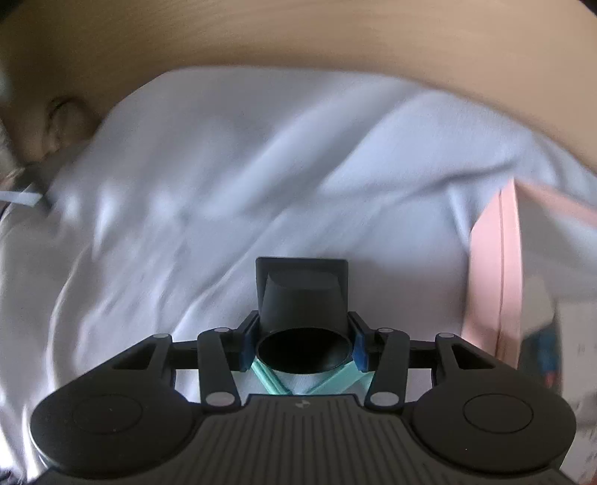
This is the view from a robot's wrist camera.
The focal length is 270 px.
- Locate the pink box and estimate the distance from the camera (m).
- (492, 283), 0.12 metres
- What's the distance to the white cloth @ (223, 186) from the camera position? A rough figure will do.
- 0.18 metres, roughly.
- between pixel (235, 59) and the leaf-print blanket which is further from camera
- This image doesn't seem to have a leaf-print blanket in it.
